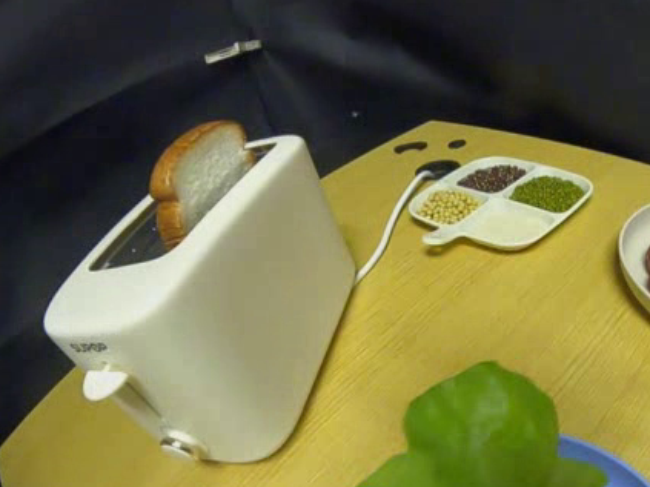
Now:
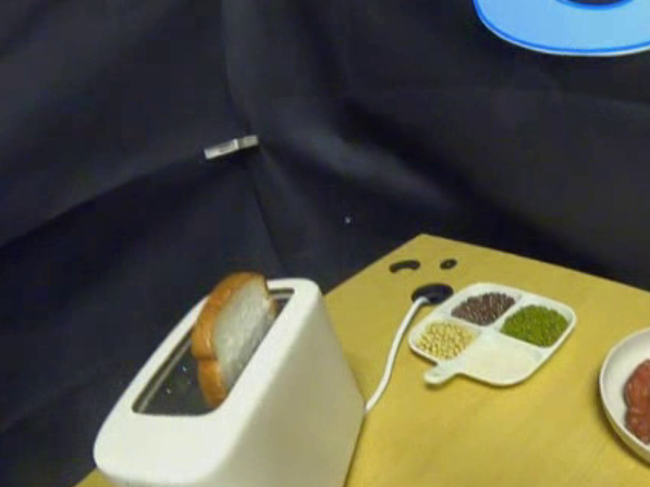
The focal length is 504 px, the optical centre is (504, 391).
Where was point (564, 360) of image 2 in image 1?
[579, 226]
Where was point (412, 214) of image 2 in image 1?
[421, 104]
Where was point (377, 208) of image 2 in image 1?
[385, 101]
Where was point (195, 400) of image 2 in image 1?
[155, 250]
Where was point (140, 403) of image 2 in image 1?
[100, 263]
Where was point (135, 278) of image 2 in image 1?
[133, 185]
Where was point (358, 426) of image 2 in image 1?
[346, 294]
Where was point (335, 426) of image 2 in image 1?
[318, 289]
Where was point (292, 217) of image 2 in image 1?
[297, 115]
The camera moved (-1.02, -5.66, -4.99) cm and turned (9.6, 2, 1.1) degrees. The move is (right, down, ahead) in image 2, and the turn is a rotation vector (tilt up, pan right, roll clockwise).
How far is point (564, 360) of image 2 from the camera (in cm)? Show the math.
Match in image 1: (579, 226)
Lens distortion: too large to triangulate
Depth by eye ≈ 52.1 cm
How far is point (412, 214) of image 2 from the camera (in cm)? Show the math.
Match in image 1: (421, 104)
Lens distortion: too large to triangulate
Depth by eye ≈ 80.1 cm
